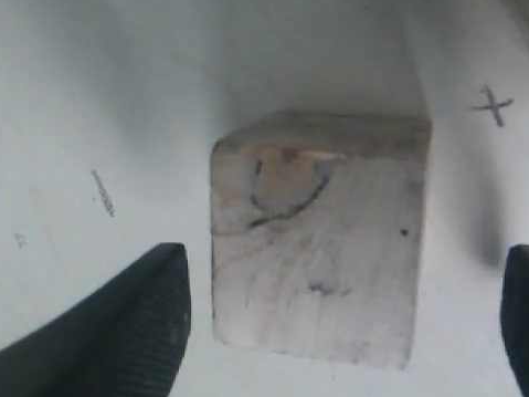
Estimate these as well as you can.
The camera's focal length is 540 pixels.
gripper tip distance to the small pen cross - 52 millimeters
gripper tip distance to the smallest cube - 25 millimeters
